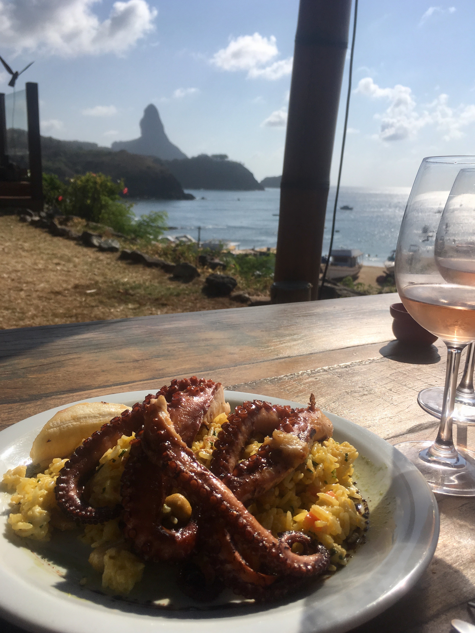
Based on the photo, the length of the yellow rice at (x=274, y=509) is estimated at 20.7 centimeters.
Taking depth into account, the grilled octopus tentacle at (x=220, y=498) and the fried banana slice at (x=71, y=428) are 12.6 centimeters apart.
The fried banana slice at (x=71, y=428) lies at roughly 40.6 centimeters from the camera.
